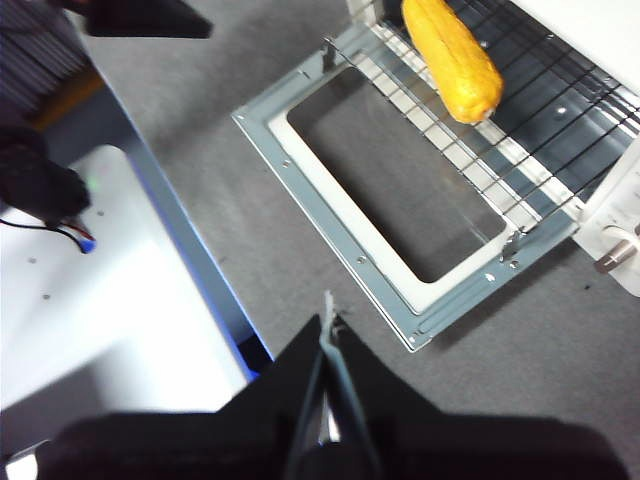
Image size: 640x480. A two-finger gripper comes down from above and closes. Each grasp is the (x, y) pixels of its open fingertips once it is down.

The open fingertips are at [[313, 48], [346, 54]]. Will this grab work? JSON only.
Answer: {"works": true}

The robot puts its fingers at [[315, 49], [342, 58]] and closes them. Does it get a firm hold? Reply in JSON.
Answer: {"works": true}

